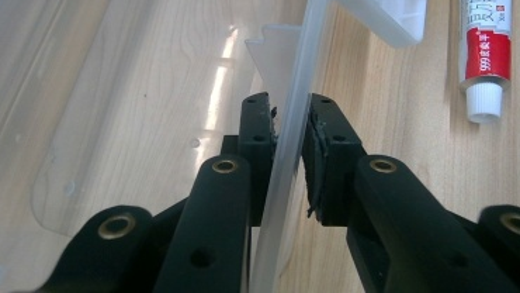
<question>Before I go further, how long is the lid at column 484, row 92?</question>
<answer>2.0 centimetres</answer>
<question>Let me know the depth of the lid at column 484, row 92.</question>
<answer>14.8 centimetres</answer>
